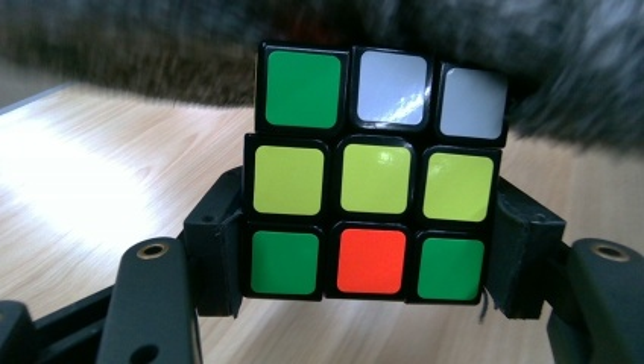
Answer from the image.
> How far would I have to move to get from the spot at x=43, y=257 to the puzzle cube @ x=378, y=173 in a straight line, in inches? Answer in a sentence.
The puzzle cube @ x=378, y=173 lies at a distance from the spot at x=43, y=257 of about 8.7in.
> The spot at x=395, y=340 and the spot at x=23, y=160: distance, in inches? Answer in a sentence.
The spot at x=395, y=340 and the spot at x=23, y=160 are 13.1in apart.
> What's the length of the vector from the spot at x=199, y=138 to the spot at x=530, y=175, in inches? Answer in a sentence.
From the spot at x=199, y=138 to the spot at x=530, y=175 it is 9.8in.
> depth of the puzzle cube @ x=378, y=173
(in inches) Answer in a sentence.
From the lens, the puzzle cube @ x=378, y=173 is about 3.2in away.
> I want to know how far the spot at x=23, y=160 is from the camera. (in inches) Answer in a sentence.
From where the picture was taken, the spot at x=23, y=160 is about 11.1in away.
